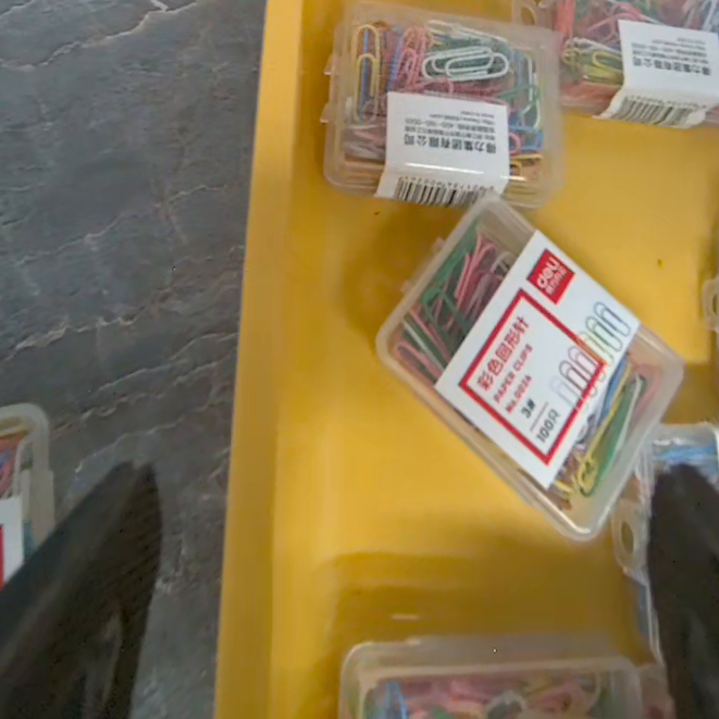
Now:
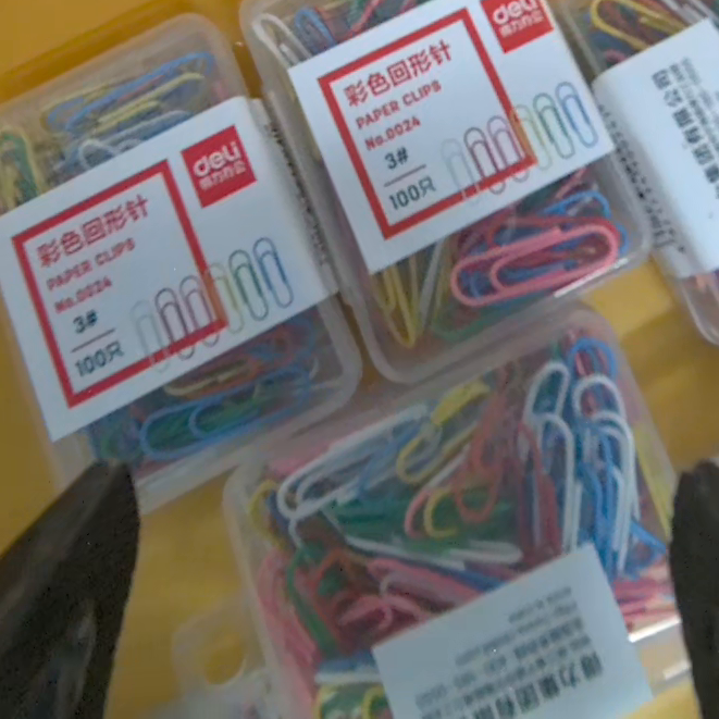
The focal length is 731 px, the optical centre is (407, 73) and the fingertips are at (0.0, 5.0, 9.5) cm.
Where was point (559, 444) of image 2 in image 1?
[705, 8]
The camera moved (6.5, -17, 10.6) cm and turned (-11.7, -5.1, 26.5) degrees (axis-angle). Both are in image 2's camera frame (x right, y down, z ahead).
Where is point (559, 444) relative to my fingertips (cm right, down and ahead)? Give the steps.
In image 1: (705, 8)
Lens distortion: small
Corrected for the turn = (705, 8) rotated by (11.7, 5.1, -26.5) degrees = (699, -306)
Disparity in y = -306 - 444 = -750 px
Pixels from centre = -306 - 73 = -379 px
Depth = (focal length * move down - pixels from centre * move ahead) / disparity = (731 * (-17) - (-379) * 10.6) / (-750) = (-12427 - (-4017.4)) / (-750) = -8409.6 / (-750) = 11.2 cm
Right of the camera ≈ 2.3 cm
Down from the camera ≈ 5.3 cm
From the fingertips = (right, down, depth) - fingertips = (2.3, 5.3, 11.2) - (0.0, 5.0, 9.5) = (2.3, 0.3, 1.7) cm
Between the fingers? maybe
